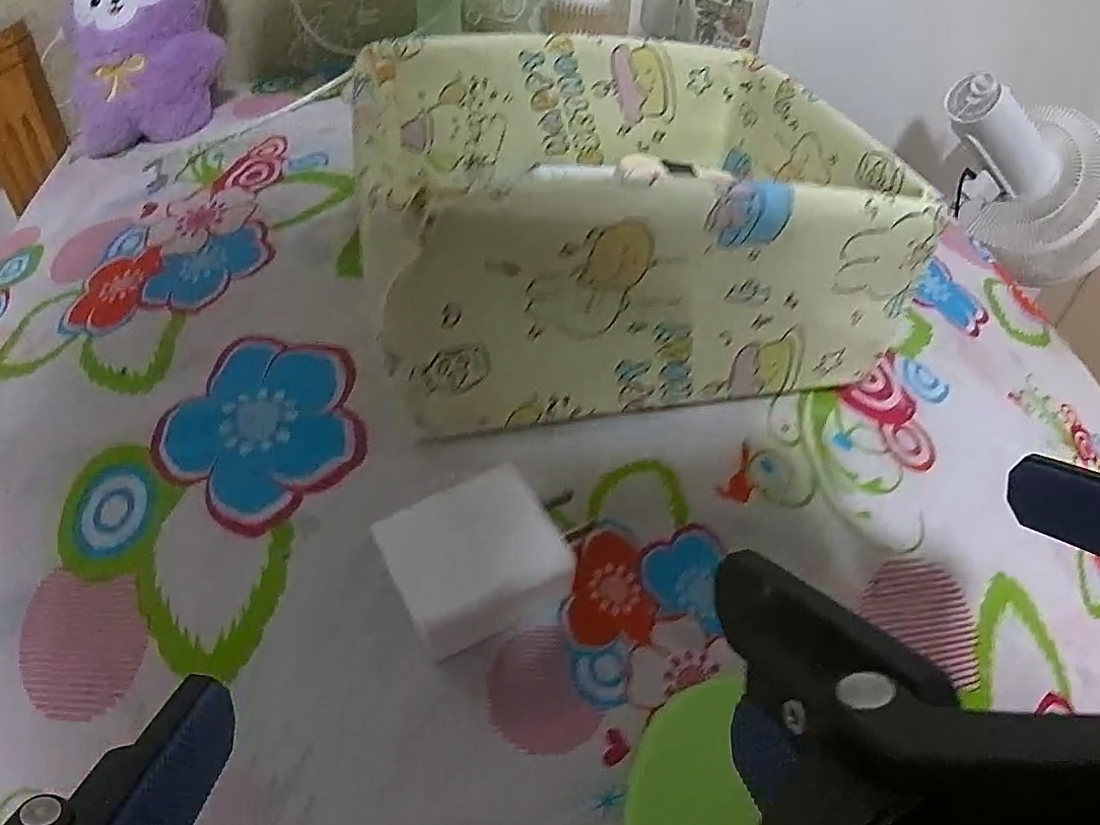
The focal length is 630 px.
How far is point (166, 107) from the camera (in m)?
0.36
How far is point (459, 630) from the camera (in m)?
0.16
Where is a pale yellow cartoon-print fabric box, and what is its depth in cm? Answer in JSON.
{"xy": [632, 302], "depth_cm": 16.8}
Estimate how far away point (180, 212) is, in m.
0.32
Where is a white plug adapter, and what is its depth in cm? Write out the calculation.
Pixel: (471, 558)
Edges: (401, 595), (553, 522)
Size in pixels = sqrt((553 - 401)^2 + (595 - 522)^2) = 169 px
Actual size: about 4.6 cm
Distance = focal length * actual size / size in pixels = 630 * 4.6 / 169 = 17.1 cm
